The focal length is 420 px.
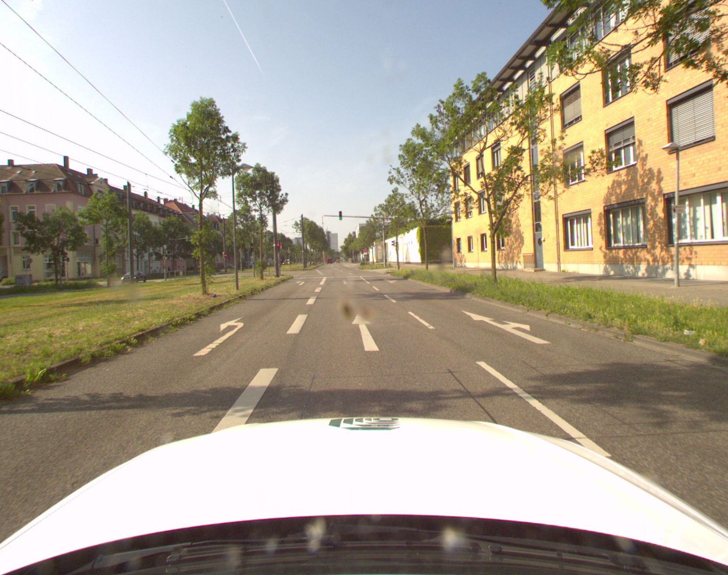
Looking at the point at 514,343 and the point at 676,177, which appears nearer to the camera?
the point at 514,343

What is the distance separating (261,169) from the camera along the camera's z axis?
29.7 metres

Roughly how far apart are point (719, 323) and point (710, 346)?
1307 millimetres

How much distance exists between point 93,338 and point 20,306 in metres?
12.1

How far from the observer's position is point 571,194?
76.0 feet

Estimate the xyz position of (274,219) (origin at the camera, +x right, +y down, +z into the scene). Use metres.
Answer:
(-7.50, -5.65, 34.78)

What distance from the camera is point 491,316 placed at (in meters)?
10.4

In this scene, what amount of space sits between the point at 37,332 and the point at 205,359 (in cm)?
465

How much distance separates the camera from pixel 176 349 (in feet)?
24.4

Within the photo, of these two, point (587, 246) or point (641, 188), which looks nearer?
point (641, 188)

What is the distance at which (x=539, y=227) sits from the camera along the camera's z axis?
91.1 ft

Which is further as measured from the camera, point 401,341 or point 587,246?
point 587,246

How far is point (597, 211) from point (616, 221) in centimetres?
97

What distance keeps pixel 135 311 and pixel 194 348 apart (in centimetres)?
568

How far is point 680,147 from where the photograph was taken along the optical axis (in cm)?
1569

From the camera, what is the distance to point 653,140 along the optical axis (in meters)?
17.0

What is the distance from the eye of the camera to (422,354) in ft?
21.8

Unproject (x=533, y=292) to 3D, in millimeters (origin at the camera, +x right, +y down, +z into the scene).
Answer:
(4967, 125, 12608)

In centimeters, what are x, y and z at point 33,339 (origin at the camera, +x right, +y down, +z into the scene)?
(-599, 91, 766)

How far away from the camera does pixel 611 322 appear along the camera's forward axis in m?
8.27

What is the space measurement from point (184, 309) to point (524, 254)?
22476mm

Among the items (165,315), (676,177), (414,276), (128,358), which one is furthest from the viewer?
(414,276)

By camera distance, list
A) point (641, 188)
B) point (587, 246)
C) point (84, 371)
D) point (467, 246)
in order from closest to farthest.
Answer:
1. point (84, 371)
2. point (641, 188)
3. point (587, 246)
4. point (467, 246)
